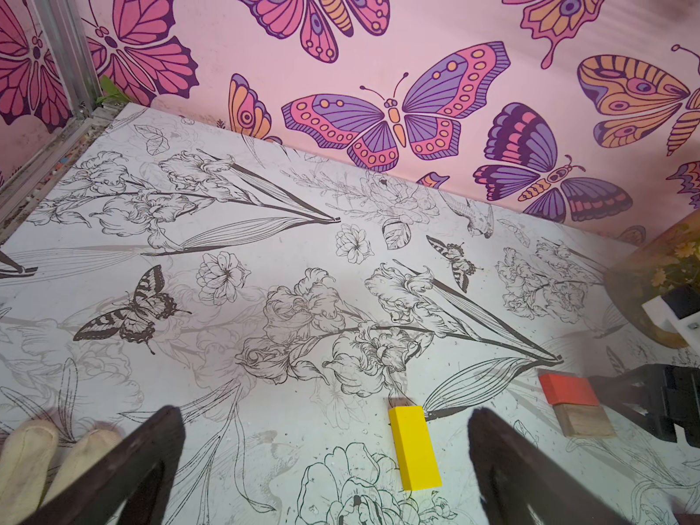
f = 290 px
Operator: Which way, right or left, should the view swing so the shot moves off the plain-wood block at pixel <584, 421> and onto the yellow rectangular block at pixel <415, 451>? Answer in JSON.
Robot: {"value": "left"}
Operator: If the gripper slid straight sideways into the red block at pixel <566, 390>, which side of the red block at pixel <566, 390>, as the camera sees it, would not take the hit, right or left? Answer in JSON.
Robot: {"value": "right"}
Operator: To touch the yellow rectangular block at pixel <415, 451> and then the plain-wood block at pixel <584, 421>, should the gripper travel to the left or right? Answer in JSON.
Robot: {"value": "right"}
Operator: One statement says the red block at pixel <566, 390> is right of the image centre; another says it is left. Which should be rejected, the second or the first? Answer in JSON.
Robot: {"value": "the second"}
